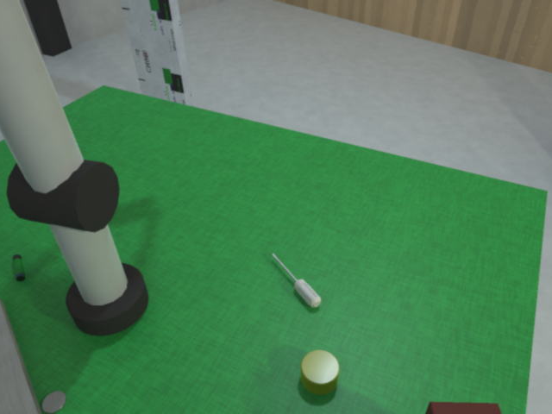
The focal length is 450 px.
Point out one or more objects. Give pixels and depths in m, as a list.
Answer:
- battery [18, 267]: 0.585 m
- coin [53, 402]: 0.453 m
- screwdriver [303, 288]: 0.540 m
- cylinder [319, 372]: 0.450 m

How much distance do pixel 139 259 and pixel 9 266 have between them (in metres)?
0.17

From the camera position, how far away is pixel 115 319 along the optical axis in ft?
1.64

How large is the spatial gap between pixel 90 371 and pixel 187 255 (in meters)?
0.18

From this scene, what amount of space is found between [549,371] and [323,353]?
964 millimetres

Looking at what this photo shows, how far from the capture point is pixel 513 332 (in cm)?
50.3

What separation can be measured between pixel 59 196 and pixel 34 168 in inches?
1.20

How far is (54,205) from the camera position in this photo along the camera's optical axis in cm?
40.2

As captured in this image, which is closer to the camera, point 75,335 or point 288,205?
point 75,335

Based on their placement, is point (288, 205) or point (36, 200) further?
point (288, 205)

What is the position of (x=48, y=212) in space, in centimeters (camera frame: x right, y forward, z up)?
(-20.3, 40.8, -0.5)

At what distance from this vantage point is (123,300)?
0.51 metres

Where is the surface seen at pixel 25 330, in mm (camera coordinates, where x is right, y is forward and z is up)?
(-287, 522, -142)

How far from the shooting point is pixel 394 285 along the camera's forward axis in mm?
560

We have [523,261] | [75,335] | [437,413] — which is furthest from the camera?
[523,261]

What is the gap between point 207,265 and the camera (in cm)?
59.4

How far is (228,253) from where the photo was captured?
61.0 cm

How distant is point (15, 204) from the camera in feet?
1.36
